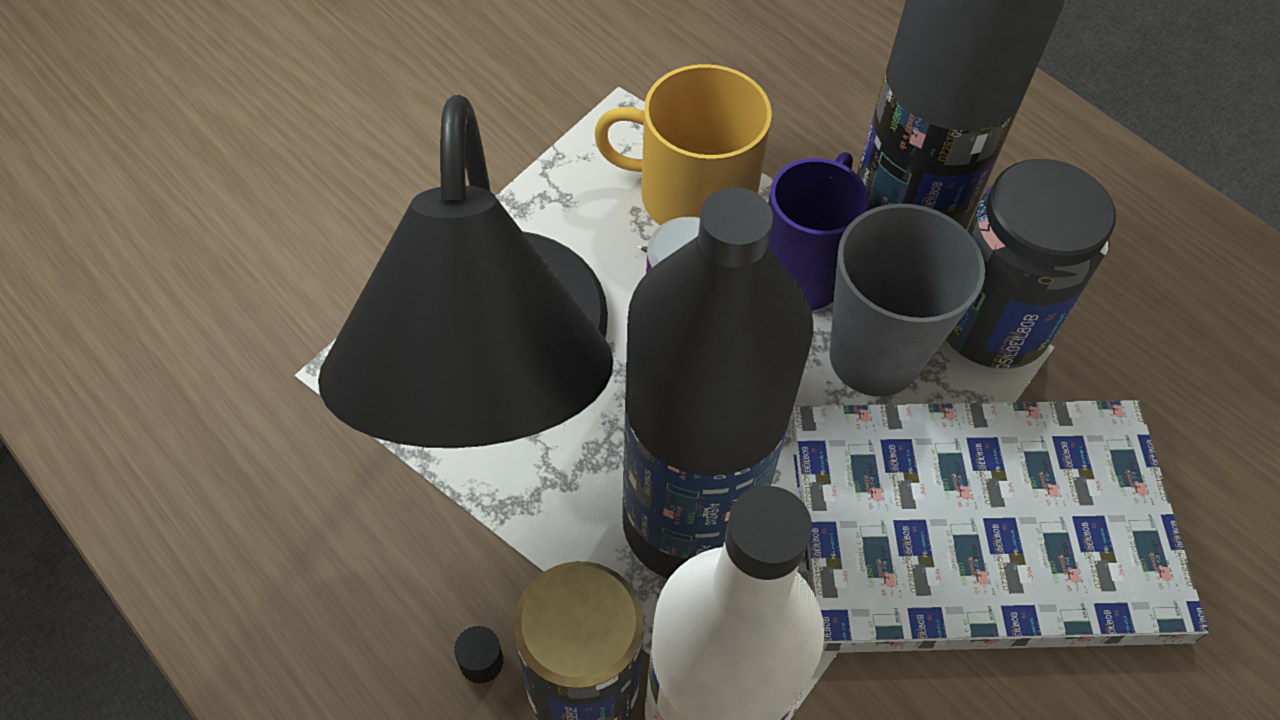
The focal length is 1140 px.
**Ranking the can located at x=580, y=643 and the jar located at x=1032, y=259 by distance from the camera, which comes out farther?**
jar

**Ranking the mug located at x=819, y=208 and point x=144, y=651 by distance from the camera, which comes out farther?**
point x=144, y=651

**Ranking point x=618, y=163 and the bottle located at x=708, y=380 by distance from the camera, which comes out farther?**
point x=618, y=163

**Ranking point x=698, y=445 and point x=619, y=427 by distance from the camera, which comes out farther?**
point x=619, y=427

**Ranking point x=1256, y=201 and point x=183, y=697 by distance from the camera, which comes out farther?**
point x=1256, y=201

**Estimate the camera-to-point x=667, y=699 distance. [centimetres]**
52.7

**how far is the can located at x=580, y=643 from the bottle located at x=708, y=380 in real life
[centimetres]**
15.7

